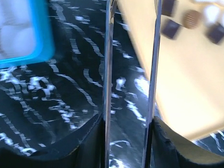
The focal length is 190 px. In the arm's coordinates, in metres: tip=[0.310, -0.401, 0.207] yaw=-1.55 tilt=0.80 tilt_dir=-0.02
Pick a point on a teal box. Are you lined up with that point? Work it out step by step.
Teal box: at (39, 20)
Going straight down, the gripper lands at: (124, 98)
Error right in the picture ≈ -0.131 m
Error up in the picture ≈ 0.121 m
Picture right, in the arm's axes = (cos(yaw), sin(yaw)) = (cos(-1.55), sin(-1.55)) = (0.021, -1.000)
Picture up, in the arm's axes = (-sin(yaw), cos(yaw)) = (1.000, 0.021)
Move = error right × picture right + error up × picture up = -0.131 × (0.021, -1.000) + 0.121 × (1.000, 0.021) = (0.118, 0.134) m
Target = tip + move = (0.310, -0.401) + (0.118, 0.134) = (0.428, -0.267) m
Distance to move = √(0.118² + 0.134²) = 0.179 m
Lined up (within 0.02 m)? 0.179 ≥ 0.02, so no
